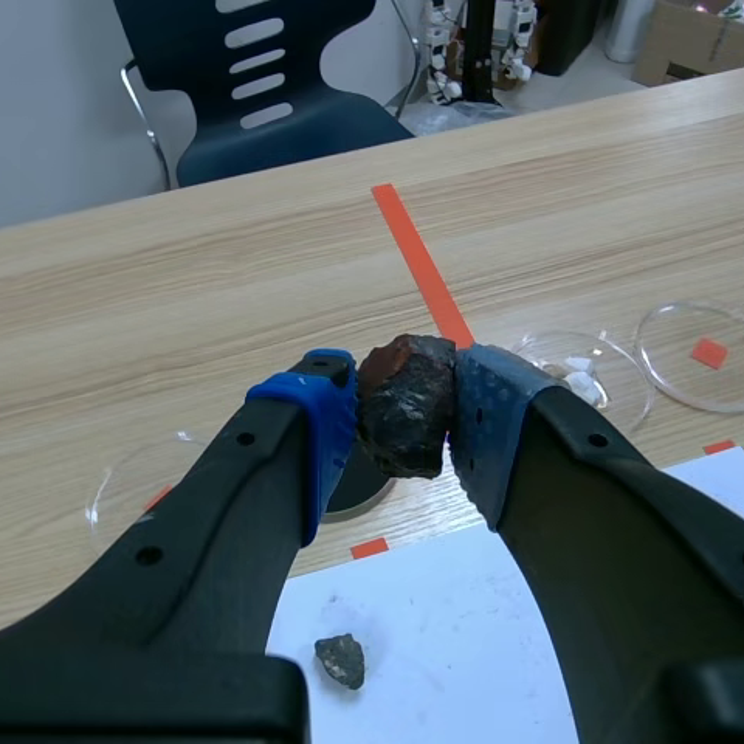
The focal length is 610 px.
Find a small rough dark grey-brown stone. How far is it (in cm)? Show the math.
Pixel: (340, 654)
Edge pixels: (336, 638), (346, 686)
Span in the image = sqrt((346 - 336)**2 + (686 - 638)**2) = 49 px
Real span ~ 2.2 cm
Distance from the camera = focal length * real span / span in the image = 610 * 2.2 / 49 = 27.4 cm
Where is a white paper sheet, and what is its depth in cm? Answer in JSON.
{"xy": [440, 611], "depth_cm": 31.2}
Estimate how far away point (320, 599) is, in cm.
32.0
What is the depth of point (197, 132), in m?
1.160
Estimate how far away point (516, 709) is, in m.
0.282
